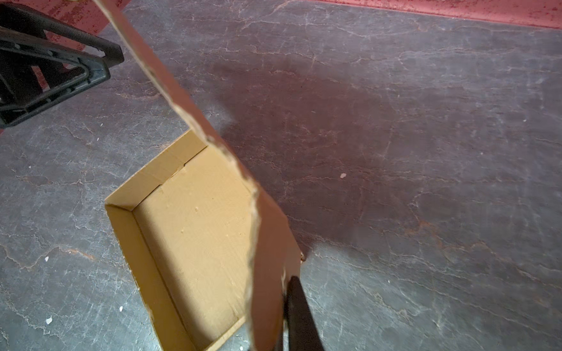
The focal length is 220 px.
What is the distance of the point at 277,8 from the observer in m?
0.403

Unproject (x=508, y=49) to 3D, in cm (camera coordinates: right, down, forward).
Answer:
(29.5, -15.4, 27.2)

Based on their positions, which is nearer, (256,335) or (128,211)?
(256,335)

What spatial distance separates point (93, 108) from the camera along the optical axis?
0.411m

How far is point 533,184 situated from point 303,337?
0.961ft

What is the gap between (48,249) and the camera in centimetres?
31.6

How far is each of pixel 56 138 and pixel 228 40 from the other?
1.196ft

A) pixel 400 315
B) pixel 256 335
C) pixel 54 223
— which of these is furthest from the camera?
pixel 54 223

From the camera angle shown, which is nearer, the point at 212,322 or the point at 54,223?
the point at 212,322

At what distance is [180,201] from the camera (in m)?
0.288

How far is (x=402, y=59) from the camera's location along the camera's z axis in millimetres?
301

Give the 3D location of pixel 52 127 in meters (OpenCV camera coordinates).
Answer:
(-0.443, -0.089, 0.418)

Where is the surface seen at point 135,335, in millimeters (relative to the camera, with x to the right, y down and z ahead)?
(-161, 166, 248)

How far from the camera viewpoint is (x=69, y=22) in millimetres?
512

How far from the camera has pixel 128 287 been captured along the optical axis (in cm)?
26.9

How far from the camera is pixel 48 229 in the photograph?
0.329 m

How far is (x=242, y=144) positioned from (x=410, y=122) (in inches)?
8.76

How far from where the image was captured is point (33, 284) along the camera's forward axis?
0.299m

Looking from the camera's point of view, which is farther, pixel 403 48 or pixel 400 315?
pixel 403 48

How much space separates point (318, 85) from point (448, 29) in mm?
200

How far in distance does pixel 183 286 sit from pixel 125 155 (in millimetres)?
226

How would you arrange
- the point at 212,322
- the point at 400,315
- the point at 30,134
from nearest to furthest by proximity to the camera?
the point at 400,315 → the point at 212,322 → the point at 30,134

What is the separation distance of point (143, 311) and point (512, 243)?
389mm
